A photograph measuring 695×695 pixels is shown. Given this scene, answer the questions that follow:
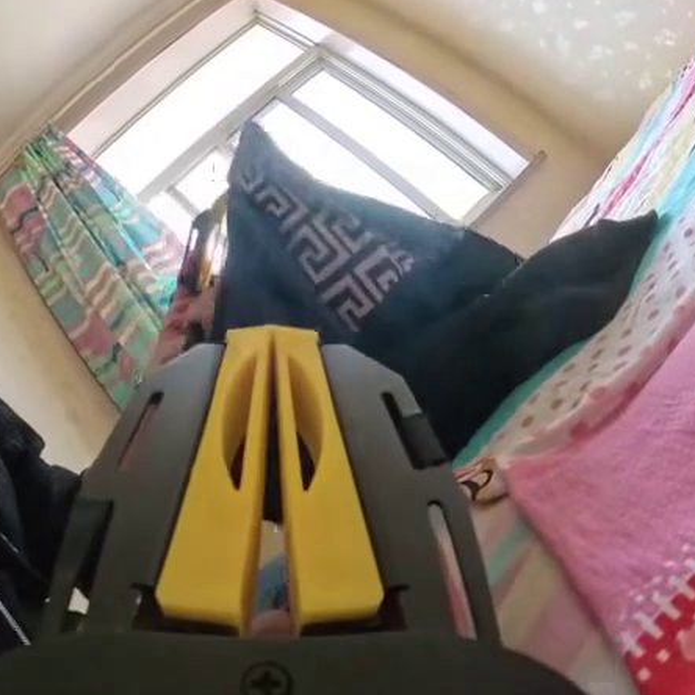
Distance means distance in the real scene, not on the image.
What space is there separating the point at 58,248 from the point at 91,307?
0.404 metres

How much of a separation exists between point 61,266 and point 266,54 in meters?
1.889

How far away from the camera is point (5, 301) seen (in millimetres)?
1538

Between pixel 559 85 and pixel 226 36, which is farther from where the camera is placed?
pixel 226 36

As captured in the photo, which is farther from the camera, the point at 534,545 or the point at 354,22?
the point at 354,22

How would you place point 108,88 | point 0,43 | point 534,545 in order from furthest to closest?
point 108,88
point 0,43
point 534,545

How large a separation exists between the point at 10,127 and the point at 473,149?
2.786 m

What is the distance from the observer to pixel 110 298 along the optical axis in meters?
1.728

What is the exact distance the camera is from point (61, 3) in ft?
5.443

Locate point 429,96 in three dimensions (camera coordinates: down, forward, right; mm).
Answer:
(-1342, 2159, 488)

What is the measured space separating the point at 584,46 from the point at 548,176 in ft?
2.116

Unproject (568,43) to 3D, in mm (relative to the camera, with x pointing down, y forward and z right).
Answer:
(-1305, 1559, 1033)

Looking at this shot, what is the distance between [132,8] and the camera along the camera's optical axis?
2039 millimetres

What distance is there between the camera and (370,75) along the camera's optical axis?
92.37 inches

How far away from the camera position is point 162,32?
2.133 meters

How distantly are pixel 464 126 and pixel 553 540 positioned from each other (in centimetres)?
240.9

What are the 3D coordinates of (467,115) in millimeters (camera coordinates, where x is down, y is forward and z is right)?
(-1177, 2066, 653)

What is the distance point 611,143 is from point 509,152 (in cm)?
51.6

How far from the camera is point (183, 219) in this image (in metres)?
2.253

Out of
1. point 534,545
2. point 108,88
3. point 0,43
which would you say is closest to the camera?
point 534,545

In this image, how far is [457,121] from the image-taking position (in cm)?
216.2

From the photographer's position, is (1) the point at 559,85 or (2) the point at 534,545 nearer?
(2) the point at 534,545

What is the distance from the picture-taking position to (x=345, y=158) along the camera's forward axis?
2.306 metres
